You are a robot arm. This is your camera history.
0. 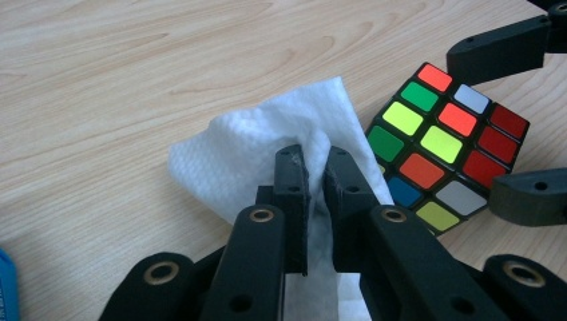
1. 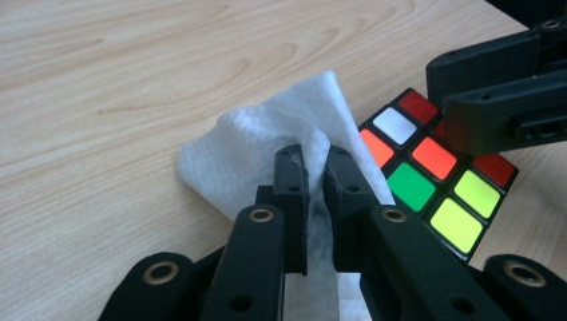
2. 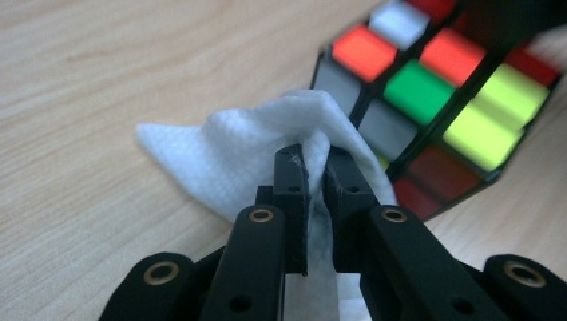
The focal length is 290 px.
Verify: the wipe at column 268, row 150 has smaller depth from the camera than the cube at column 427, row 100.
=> No.
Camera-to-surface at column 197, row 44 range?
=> 15.4 centimetres.
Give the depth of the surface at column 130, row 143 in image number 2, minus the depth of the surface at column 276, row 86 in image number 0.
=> -7.8 centimetres.
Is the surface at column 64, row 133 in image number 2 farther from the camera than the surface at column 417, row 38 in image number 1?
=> No.
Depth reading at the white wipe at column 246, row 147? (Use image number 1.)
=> 9.6 centimetres.
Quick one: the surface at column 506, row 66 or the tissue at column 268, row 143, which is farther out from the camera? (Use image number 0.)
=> The surface at column 506, row 66.
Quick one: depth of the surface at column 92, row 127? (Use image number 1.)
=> 15.1 centimetres.
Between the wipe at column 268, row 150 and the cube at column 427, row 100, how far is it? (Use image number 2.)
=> 4.9 centimetres.
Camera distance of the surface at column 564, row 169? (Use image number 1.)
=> 20.5 centimetres.
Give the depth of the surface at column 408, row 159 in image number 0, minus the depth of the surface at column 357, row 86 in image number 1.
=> -9.1 centimetres.
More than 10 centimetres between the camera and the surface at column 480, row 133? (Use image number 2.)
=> No.
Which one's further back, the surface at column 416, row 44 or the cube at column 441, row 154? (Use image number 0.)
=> The surface at column 416, row 44.
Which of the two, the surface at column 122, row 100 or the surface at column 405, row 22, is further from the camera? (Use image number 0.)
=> The surface at column 405, row 22.
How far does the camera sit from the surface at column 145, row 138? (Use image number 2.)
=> 12.2 centimetres.
